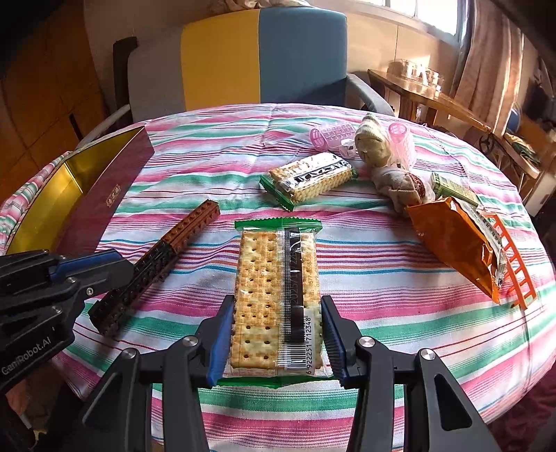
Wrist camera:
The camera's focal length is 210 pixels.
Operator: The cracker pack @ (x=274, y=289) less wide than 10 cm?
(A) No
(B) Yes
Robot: B
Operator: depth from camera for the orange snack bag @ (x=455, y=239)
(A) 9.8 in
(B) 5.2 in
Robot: B
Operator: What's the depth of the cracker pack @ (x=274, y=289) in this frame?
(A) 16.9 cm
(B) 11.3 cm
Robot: B
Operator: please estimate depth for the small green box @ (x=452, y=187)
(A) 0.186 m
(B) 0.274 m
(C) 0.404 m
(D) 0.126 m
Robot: A
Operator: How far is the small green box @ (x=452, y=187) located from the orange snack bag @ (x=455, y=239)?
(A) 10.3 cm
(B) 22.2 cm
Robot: A
